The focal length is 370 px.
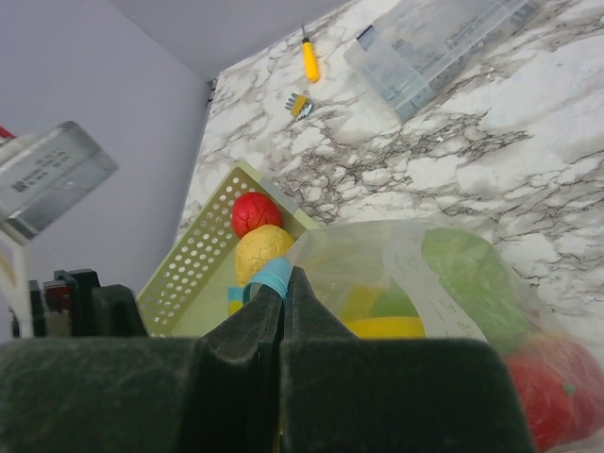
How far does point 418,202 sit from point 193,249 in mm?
307

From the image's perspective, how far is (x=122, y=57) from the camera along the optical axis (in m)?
0.680

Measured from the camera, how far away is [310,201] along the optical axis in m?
0.502

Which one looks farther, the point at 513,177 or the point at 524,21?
the point at 524,21

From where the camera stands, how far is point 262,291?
0.118 metres

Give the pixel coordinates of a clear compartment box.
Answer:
(434, 42)

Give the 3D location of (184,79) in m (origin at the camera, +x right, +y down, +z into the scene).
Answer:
(-0.258, -0.319, 0.791)

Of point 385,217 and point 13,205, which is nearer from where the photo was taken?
point 13,205

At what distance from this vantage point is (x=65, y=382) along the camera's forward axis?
0.104 feet

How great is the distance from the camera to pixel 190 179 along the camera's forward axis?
29.34 inches

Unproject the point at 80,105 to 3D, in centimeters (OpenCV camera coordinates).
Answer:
(-37.3, -20.5, 61.0)

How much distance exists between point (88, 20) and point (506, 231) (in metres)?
0.734

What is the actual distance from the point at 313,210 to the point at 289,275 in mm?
358

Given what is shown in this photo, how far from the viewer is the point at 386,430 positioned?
0.095ft

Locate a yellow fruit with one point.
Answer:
(262, 249)

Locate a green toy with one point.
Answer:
(462,274)

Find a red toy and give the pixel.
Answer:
(547,387)

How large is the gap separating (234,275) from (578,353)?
0.402 meters

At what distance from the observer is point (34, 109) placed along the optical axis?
0.554m

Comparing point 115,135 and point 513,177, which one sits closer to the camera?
point 513,177

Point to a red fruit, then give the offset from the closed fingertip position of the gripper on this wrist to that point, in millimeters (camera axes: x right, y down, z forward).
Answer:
(256, 213), offset (-55, -38, 319)

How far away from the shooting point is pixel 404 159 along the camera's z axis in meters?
0.437
